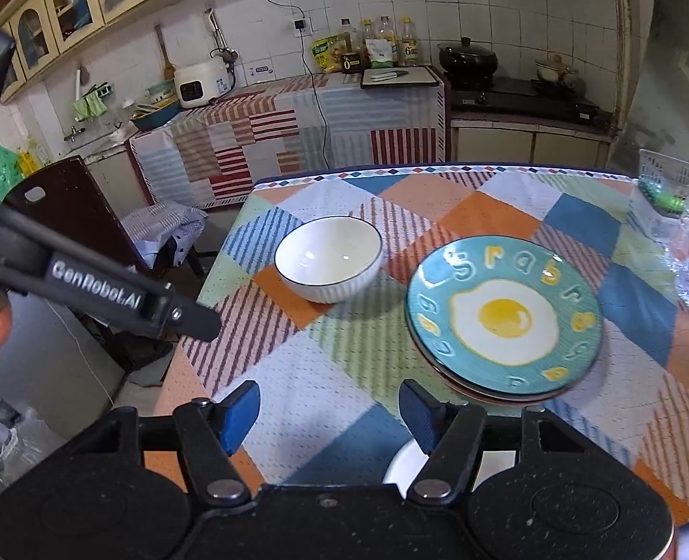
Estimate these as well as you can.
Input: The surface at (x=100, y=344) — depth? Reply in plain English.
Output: 1.17 m from the camera.
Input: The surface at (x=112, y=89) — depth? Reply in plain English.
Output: 1.45 m from the camera.
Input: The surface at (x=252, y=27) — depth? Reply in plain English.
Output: 1.30 m from the camera.
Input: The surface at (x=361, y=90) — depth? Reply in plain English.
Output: 1.13 m from the camera.
